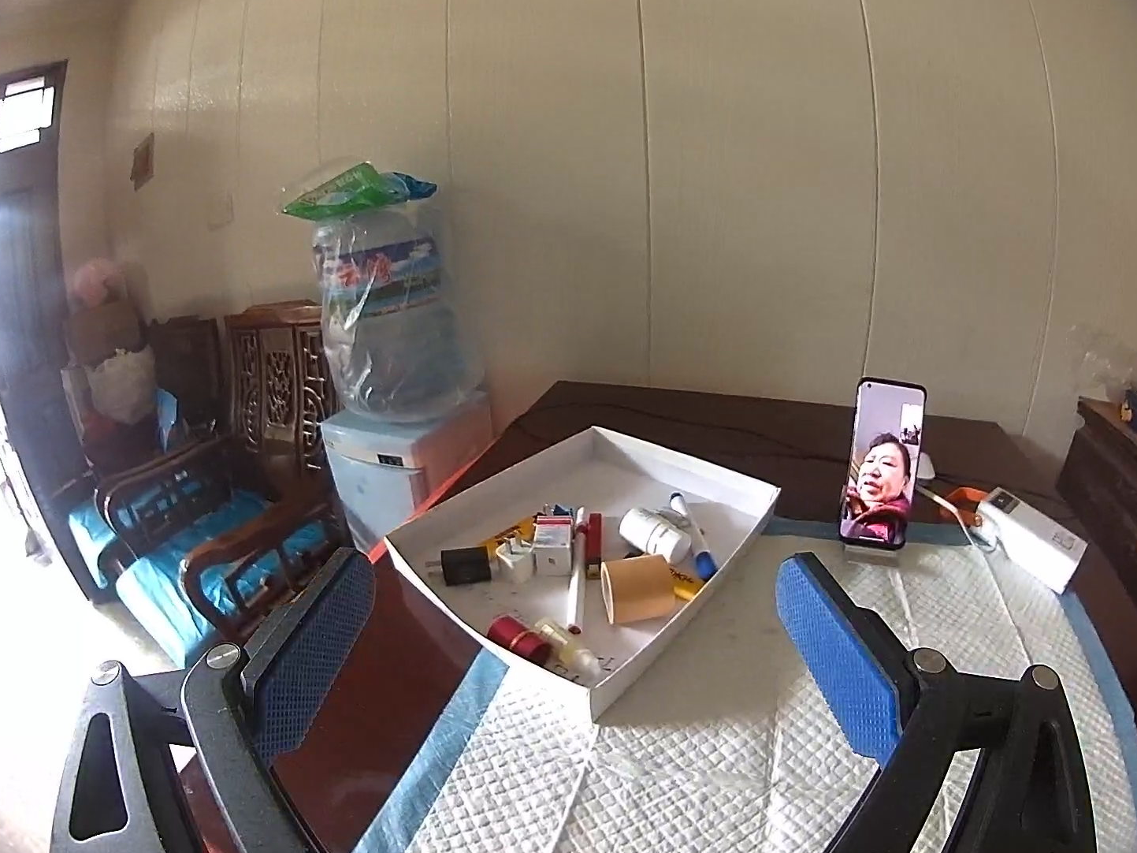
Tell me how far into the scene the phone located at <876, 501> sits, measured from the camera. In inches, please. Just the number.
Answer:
15.5
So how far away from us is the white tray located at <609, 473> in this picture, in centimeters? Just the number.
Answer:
57.6
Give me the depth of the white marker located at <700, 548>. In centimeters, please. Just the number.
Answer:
42.2
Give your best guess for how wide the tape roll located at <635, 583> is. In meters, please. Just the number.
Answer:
0.053
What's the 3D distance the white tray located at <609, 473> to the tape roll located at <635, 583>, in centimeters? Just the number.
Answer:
24.1
